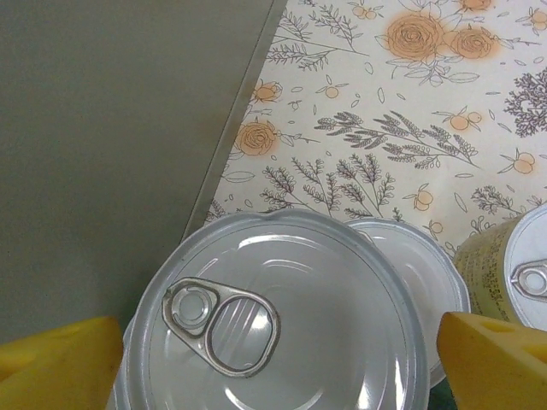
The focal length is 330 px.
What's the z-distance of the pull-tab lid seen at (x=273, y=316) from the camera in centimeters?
8.5cm
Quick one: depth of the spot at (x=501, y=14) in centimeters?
24.7cm
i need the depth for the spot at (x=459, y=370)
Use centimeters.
8.5cm
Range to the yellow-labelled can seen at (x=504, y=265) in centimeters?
14.2cm
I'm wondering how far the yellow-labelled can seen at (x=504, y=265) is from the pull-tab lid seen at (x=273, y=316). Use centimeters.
11.4cm
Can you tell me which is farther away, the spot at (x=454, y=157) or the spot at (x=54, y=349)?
the spot at (x=454, y=157)
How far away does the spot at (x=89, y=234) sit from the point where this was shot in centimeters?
12.3cm
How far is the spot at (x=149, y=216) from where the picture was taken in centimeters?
15.9cm
